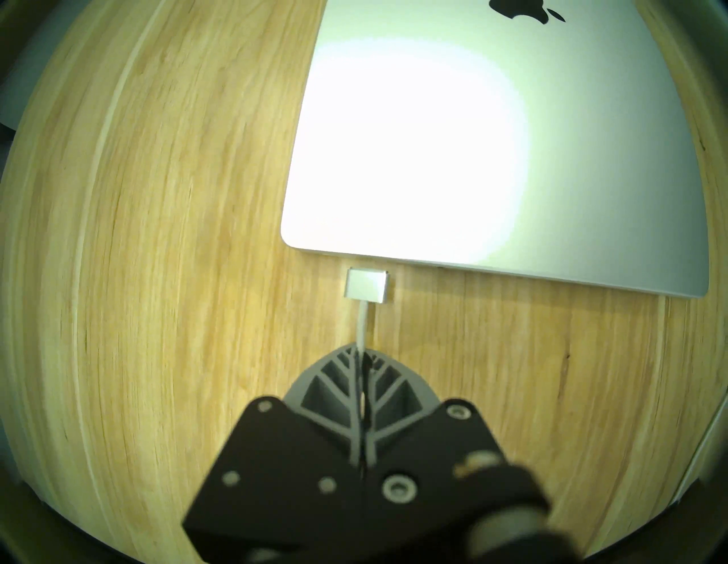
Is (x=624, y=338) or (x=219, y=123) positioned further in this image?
(x=219, y=123)

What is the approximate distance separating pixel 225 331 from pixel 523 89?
19.1 centimetres

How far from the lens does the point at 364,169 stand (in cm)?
12.0

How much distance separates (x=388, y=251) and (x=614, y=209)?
10.3 cm

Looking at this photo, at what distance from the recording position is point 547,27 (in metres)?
0.11

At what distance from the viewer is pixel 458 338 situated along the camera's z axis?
126 millimetres

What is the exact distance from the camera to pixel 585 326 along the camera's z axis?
118mm

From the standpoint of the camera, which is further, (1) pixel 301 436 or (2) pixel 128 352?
(2) pixel 128 352

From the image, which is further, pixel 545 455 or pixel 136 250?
pixel 136 250

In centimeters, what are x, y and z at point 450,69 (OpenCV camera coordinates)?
(4.2, -9.7, 11.8)

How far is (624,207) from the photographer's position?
104 millimetres

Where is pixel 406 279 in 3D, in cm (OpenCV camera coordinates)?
(2.2, 0.2, 13.1)

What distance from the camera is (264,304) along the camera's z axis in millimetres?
140

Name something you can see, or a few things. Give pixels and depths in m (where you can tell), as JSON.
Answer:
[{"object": "white charging cable", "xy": [362, 323]}, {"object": "silver MacBook", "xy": [453, 138], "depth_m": 0.116}, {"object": "flat silver-white connector", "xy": [366, 286], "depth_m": 0.114}]

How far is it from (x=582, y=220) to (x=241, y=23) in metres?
0.24

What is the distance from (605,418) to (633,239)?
0.09m

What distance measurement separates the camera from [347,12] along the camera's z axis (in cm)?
12.9

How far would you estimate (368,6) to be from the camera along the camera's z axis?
0.419 feet
